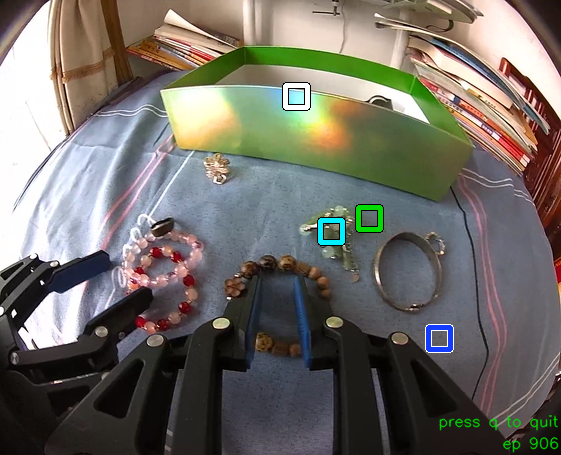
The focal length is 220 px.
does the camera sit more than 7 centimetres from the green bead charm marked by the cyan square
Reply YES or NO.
YES

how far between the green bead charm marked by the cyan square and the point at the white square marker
9.8 centimetres

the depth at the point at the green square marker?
16.0 centimetres

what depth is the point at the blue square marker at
10.4 centimetres

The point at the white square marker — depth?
13.1 centimetres

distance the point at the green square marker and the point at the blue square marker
11.0 centimetres

